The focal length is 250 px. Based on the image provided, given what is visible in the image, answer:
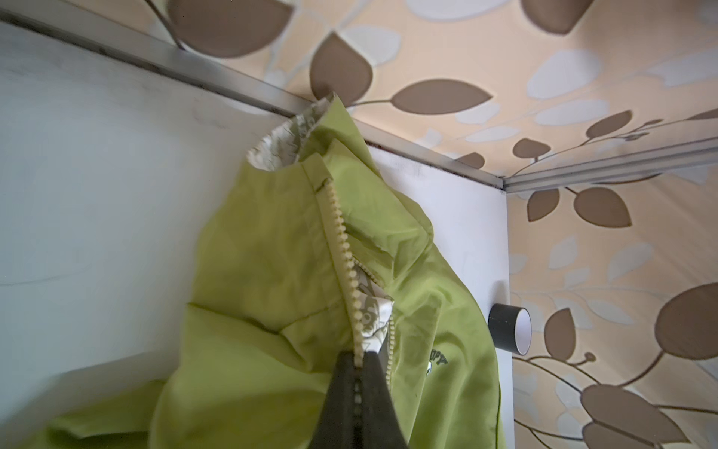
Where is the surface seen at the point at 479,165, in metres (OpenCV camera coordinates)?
(0.256, -0.117, 0.527)

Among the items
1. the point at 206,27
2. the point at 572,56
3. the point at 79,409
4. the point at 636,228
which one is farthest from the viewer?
the point at 636,228

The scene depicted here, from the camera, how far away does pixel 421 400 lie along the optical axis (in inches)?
10.81

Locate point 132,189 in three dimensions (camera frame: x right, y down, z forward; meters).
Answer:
(-0.167, -0.025, 0.184)

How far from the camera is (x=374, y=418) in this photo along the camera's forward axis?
6.3cm

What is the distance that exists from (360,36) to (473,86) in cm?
14.1

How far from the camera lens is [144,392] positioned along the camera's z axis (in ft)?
0.561

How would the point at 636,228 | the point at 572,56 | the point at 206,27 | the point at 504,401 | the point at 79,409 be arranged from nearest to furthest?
the point at 79,409 → the point at 206,27 → the point at 572,56 → the point at 636,228 → the point at 504,401

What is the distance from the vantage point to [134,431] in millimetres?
157

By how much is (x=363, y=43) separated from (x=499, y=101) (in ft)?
0.616

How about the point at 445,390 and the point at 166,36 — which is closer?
the point at 166,36

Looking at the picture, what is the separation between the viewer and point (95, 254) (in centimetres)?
17.0

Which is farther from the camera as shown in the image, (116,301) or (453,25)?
(453,25)

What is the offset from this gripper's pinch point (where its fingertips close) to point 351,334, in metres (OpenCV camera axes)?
(-0.002, -0.011, 0.002)

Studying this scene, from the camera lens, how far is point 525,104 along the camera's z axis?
31.1 centimetres

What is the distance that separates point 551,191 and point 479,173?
0.600 feet

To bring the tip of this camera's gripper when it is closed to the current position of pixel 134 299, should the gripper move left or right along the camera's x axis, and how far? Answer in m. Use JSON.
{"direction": "left", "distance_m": 0.162}

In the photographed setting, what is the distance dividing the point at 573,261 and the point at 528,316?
16.5 cm

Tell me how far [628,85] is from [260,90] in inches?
15.80

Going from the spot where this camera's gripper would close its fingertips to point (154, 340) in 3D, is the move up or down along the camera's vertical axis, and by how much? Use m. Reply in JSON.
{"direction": "down", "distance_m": 0.030}

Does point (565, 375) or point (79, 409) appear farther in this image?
point (565, 375)

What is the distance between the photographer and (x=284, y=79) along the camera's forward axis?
0.856ft

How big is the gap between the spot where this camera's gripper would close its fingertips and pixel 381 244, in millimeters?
162

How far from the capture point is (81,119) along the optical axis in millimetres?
170

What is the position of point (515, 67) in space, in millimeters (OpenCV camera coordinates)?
(156, -146, 248)

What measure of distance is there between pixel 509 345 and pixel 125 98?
62.6cm

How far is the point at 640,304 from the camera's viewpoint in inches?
18.31
